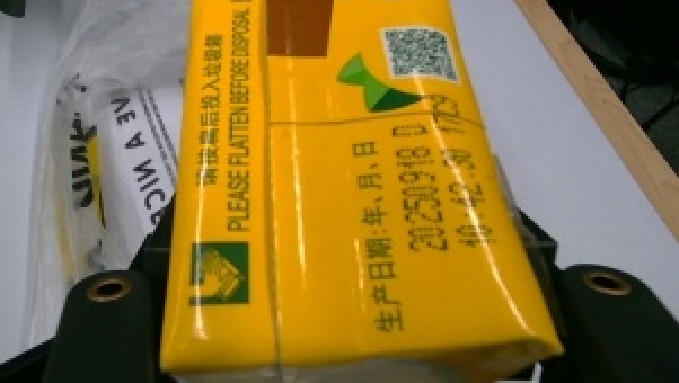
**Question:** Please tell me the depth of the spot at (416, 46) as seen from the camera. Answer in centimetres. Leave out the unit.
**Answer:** 8

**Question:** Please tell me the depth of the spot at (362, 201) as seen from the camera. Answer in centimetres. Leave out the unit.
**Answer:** 7

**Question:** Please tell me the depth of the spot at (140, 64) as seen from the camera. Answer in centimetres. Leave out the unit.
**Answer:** 34

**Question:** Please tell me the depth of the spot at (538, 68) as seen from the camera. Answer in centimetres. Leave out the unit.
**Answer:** 46

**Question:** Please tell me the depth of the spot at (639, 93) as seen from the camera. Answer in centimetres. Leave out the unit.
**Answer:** 151

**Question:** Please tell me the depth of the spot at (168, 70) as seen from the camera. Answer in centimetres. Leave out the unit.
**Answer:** 36

